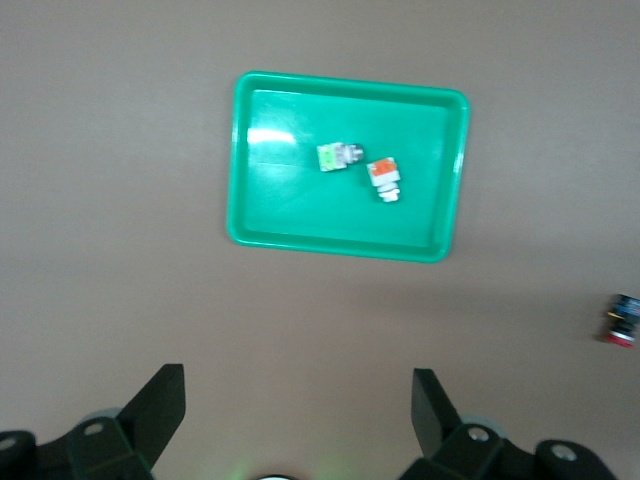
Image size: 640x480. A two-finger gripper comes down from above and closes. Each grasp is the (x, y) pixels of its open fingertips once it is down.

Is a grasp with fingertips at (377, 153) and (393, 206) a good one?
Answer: Yes

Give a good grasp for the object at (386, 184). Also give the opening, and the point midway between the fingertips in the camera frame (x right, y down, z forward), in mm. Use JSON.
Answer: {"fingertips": [[365, 185], [402, 175]], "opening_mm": 58, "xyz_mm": [91, -96, 585]}

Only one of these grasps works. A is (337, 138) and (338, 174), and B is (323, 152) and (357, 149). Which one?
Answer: A

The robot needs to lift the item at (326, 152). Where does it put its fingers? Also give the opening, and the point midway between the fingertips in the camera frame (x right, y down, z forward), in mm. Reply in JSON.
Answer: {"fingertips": [[337, 136], [343, 174]], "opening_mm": 57, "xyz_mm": [26, -132, 579]}

